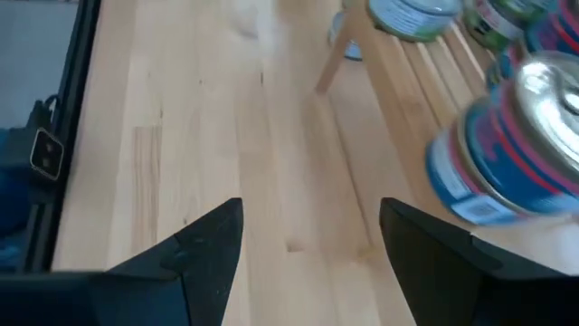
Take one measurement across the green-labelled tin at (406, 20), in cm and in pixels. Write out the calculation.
Physical size ≈ 6.9 cm
Endpoints: (374, 20), (452, 20)
Size in the image = 452 - 374 = 78 px
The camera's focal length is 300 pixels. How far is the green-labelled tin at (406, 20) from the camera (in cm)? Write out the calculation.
Depth = focal length · physical size / size in the image = 300 · 6.9 / 78 = 26.5 cm
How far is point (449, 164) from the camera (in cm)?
18.4
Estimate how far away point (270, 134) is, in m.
0.406
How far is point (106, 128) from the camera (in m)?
0.368
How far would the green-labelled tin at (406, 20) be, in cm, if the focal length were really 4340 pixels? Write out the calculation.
Depth = focal length · physical size / size in the image = 4340 · 6.9 / 78 = 383.9 cm
